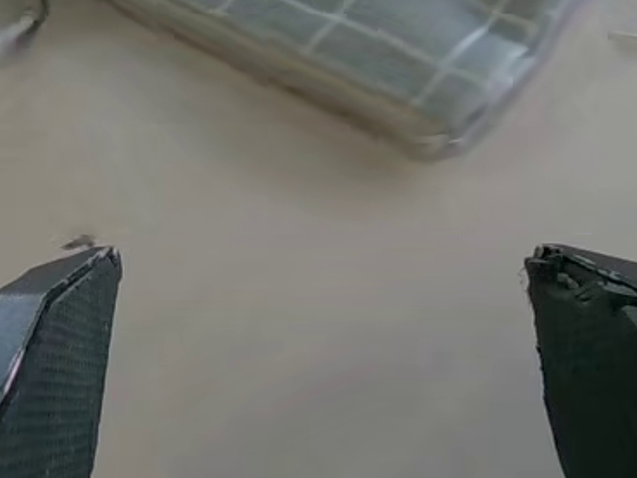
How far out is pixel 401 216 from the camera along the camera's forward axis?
0.19m

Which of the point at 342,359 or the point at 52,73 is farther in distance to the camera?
the point at 52,73

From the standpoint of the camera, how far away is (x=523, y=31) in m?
0.22

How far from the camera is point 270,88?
0.733ft

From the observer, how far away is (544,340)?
10.1 centimetres

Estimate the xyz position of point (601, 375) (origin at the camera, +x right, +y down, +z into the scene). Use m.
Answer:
(0.033, 0.016, 0.082)

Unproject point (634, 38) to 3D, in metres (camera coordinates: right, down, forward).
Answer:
(0.104, -0.067, 0.230)

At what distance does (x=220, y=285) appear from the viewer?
0.557ft

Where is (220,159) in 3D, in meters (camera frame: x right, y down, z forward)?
(-0.030, -0.024, 0.204)

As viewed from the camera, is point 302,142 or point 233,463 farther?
point 302,142

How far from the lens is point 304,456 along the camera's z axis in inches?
5.14

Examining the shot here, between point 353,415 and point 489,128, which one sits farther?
point 489,128

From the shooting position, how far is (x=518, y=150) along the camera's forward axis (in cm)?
20.0

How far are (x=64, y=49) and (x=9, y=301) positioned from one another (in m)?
0.20

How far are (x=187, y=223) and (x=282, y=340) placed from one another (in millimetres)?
51

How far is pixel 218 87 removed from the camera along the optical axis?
22.6 cm

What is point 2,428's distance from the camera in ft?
0.20

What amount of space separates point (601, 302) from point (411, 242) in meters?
0.10

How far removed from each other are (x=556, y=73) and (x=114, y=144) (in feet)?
0.47

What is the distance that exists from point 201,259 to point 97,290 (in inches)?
3.37

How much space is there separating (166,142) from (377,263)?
81 millimetres
